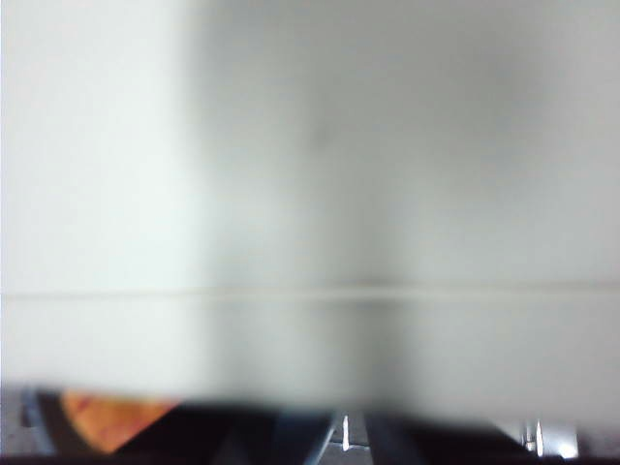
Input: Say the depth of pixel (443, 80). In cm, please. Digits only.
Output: 16.3
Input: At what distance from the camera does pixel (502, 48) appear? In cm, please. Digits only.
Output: 16.1
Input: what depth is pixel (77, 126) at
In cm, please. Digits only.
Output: 20.9
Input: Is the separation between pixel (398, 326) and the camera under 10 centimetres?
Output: No
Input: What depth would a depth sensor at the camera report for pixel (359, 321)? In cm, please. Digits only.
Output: 16.7
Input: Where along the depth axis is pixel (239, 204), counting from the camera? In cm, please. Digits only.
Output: 18.2
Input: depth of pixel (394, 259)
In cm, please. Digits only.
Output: 16.5
